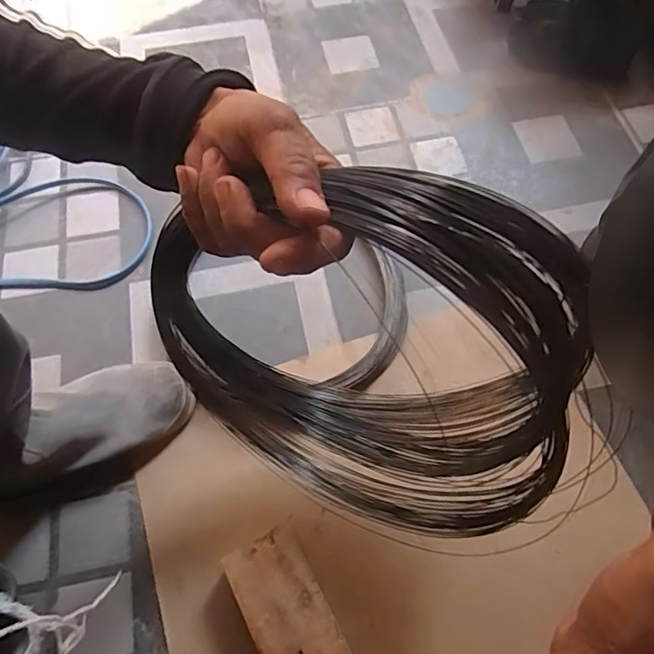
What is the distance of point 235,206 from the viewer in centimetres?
24.2

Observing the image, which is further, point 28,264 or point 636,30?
point 636,30

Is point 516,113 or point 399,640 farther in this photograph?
point 516,113

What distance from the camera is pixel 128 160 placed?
1.096 ft

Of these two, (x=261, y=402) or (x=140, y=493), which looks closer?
(x=261, y=402)

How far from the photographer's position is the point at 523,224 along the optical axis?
0.251m

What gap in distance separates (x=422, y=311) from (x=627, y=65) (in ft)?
1.907

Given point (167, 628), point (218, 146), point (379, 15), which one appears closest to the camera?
point (218, 146)

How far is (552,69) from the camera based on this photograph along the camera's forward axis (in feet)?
2.804

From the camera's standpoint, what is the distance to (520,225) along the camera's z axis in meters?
0.251

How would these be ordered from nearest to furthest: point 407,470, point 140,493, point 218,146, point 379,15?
point 218,146
point 407,470
point 140,493
point 379,15

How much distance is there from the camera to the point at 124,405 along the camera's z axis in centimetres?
55.0

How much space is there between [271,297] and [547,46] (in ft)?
2.079

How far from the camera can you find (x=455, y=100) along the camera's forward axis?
81.5 cm

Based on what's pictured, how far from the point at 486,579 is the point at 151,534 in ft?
1.127

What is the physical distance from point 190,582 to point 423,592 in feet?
0.760

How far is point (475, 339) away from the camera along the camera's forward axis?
613 mm

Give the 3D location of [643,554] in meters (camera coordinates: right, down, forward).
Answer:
(0.139, 0.099, 0.223)

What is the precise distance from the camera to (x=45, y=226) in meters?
0.726

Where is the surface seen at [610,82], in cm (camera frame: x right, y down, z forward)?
(46.8, -40.4, 84.1)

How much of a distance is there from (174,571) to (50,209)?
532 millimetres

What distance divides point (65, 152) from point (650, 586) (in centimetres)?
41.0

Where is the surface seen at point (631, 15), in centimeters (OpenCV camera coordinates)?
(45.8, -46.8, 76.6)
